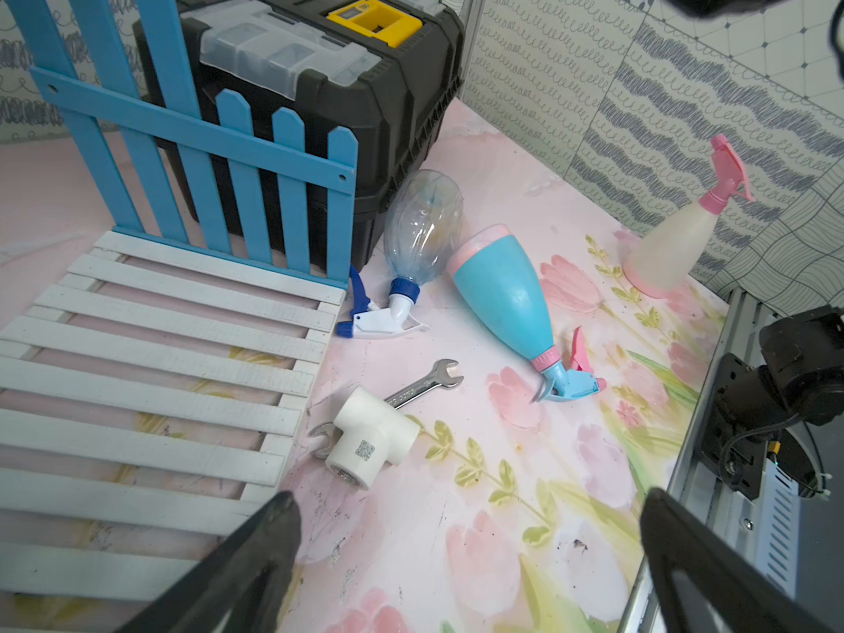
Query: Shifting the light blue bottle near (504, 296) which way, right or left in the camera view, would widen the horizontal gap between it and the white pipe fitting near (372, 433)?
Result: right
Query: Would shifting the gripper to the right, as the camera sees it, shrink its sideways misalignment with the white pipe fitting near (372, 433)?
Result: no
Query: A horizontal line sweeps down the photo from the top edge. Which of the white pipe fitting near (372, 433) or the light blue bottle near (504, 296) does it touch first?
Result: the light blue bottle
